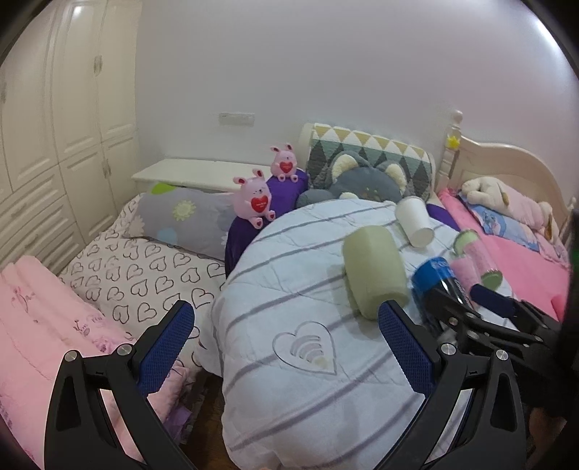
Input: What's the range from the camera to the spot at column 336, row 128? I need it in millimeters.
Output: 1075 mm
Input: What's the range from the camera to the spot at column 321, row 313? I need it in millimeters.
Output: 251 mm
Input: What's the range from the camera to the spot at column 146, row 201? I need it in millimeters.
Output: 1019 mm
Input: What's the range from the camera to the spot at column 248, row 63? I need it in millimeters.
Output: 999 mm
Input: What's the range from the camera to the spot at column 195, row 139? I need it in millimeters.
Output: 1374 mm
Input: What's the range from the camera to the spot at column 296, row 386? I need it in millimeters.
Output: 178 mm
